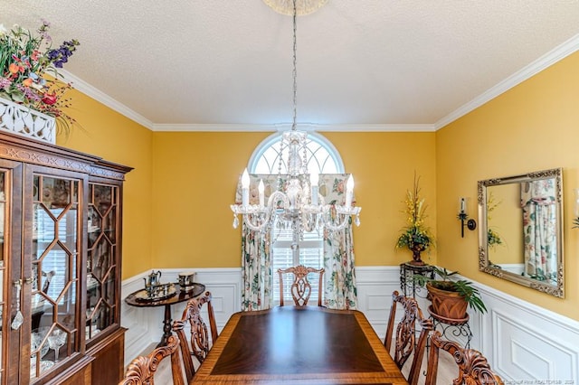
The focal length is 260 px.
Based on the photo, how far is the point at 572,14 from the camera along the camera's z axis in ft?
4.83

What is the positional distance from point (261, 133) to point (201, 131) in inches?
31.2

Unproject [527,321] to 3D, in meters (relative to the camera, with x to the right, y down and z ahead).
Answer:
(1.91, 1.03, 2.08)

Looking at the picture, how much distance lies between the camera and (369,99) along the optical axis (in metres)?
2.64

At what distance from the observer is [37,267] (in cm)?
146

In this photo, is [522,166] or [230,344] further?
[522,166]

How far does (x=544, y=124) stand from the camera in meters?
1.96

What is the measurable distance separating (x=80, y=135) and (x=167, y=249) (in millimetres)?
1708

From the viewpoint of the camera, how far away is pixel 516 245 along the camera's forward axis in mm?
2203

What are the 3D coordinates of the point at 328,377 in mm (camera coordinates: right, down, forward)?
(206, 968, 1358)

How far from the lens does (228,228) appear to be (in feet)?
11.2

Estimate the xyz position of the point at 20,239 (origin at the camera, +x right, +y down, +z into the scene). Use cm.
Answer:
(-136, 24, 131)

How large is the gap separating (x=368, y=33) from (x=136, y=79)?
1894mm

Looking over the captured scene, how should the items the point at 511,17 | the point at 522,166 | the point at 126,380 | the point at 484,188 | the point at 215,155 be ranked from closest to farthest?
the point at 126,380, the point at 511,17, the point at 522,166, the point at 484,188, the point at 215,155

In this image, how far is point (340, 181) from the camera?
338 centimetres

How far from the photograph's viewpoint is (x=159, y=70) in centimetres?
205

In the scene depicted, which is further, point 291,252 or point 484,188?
point 291,252

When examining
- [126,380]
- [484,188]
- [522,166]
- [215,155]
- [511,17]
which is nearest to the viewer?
[126,380]

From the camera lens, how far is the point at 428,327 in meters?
1.46

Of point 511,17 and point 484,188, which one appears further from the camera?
point 484,188

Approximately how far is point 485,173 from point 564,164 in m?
0.76

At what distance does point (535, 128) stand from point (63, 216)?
3.44 m

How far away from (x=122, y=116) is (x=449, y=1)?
304 cm
